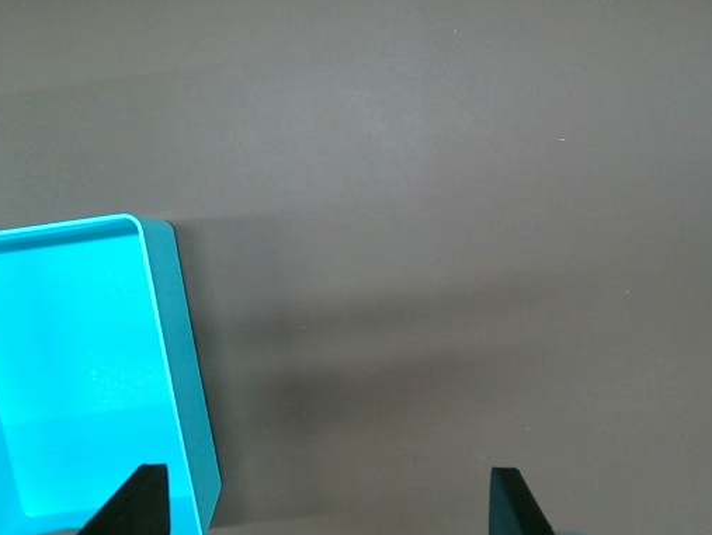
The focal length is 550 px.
sensor-to-point at (x=694, y=480) distance (cm) = 59.3
sensor-to-point at (x=318, y=172) distance (cm) = 55.2
depth to the point at (x=18, y=77) (cm) = 54.3
